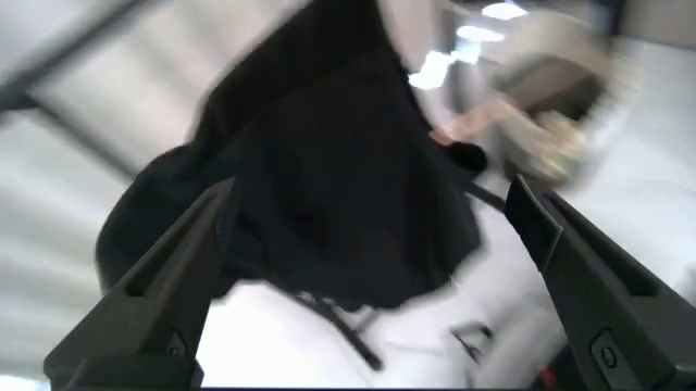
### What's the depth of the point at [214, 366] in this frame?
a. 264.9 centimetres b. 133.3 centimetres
b.

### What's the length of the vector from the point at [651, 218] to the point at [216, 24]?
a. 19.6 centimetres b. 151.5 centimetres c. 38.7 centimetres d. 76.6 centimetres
b.

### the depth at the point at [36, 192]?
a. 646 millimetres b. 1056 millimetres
b.

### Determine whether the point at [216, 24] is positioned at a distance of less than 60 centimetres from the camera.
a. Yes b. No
b.

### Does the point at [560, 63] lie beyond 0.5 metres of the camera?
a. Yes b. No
a.

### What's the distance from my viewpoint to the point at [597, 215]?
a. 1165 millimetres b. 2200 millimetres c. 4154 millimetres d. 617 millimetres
a.

